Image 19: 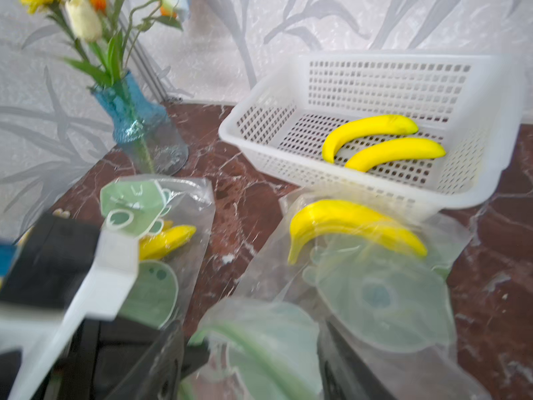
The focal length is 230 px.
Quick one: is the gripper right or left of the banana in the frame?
Left.
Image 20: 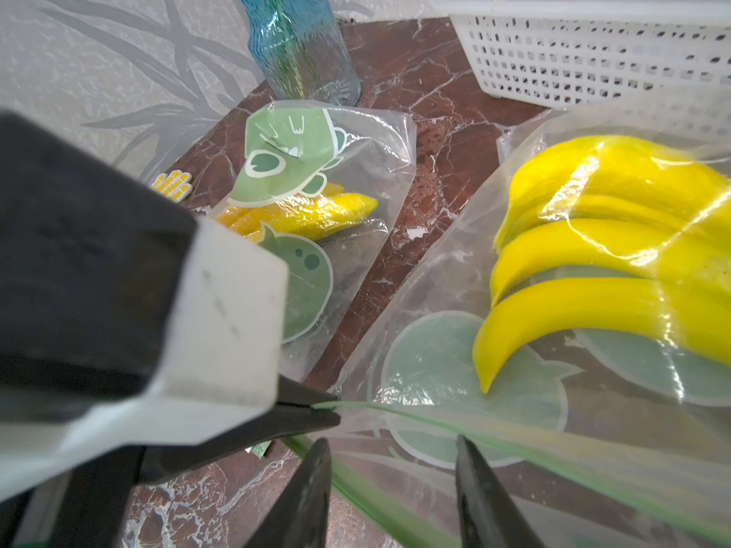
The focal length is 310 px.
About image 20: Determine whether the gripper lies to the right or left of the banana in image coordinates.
Left.
